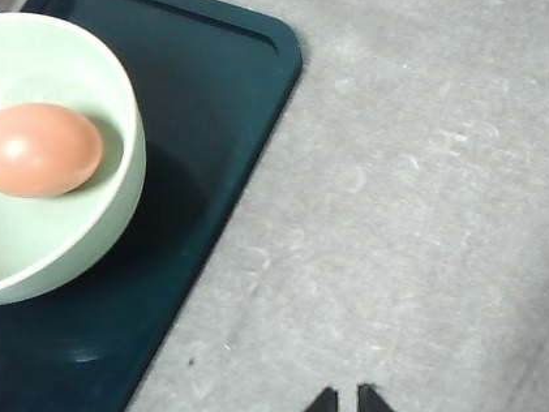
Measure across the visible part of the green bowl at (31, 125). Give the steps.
True span ≈ 12.5 cm
Edge pixels: (31, 14), (31, 296)
Span in pixels = 296 − 14 = 282 px
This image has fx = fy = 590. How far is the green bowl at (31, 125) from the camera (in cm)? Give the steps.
Depth = focal length × true span ÷ span in pixels = 590 × 12.5 ÷ 282 = 26.2 cm
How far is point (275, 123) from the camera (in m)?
0.31
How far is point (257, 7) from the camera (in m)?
0.33
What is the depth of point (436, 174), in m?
0.29
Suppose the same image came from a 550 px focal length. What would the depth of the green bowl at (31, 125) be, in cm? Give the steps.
Depth = focal length × true span ÷ span in pixels = 550 × 12.5 ÷ 282 = 24.4 cm
